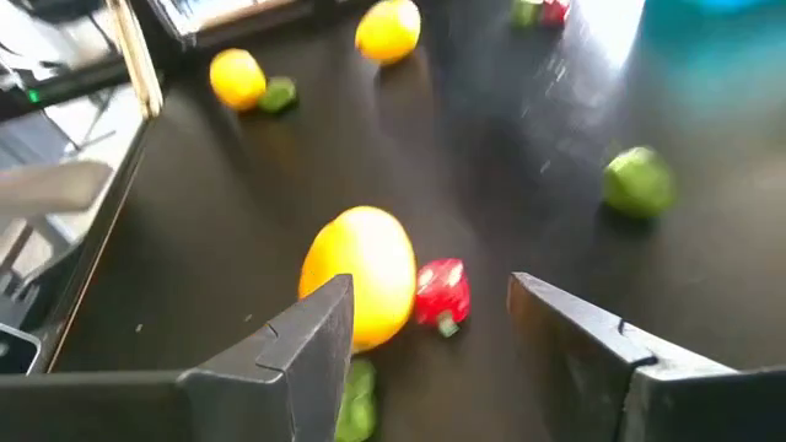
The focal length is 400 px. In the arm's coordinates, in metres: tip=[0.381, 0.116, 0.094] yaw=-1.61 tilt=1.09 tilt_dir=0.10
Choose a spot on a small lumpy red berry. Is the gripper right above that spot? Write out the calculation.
Small lumpy red berry: pixel (443, 292)
Going straight down, the gripper lands at: (479, 406)
Offset right in the image ≈ -0.009 m
Offset up in the image ≈ 0.048 m
Image right, in the arm's axes = (cos(yaw), sin(yaw)) = (cos(-1.61), sin(-1.61)) = (-0.039, -0.999)
Image up, in the arm's axes = (-sin(yaw), cos(yaw)) = (0.999, -0.039)
Move = offset right * image right + offset up * image up = -0.009 * (-0.039, -0.999) + 0.048 * (0.999, -0.039) = (0.048, 0.007) m
Goal = tip + move = (0.381, 0.116) + (0.048, 0.007) = (0.429, 0.123) m
Distance to move = sqrt(0.048^2 + 0.007^2) = 0.049 m
Lined up (within 0.02 m)? 0.049 >= 0.02, so no
